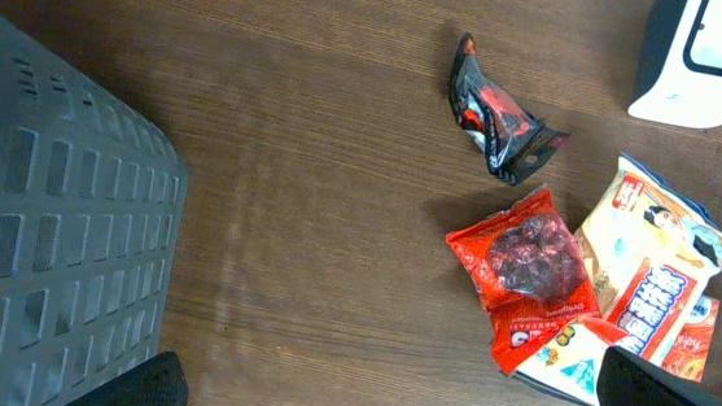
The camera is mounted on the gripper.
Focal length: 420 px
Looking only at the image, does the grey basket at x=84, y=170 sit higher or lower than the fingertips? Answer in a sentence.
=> In the image, the grey basket at x=84, y=170 appears higher than the fingertips.
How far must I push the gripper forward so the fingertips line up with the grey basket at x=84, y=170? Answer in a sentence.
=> For the fingertips to be even with the grey basket, the arm must advance 13.7 cm.
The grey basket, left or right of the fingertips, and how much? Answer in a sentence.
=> The arm's lateral step to align the jaws with the grey basket is 16.2 cm to the left.
